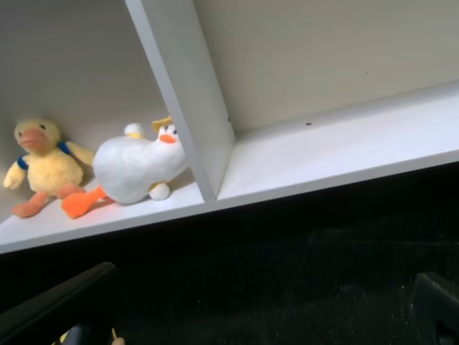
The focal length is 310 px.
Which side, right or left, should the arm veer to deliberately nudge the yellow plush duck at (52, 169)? left
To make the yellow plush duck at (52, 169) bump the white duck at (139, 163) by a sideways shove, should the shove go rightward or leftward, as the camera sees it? rightward
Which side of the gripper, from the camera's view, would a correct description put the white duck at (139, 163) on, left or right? left
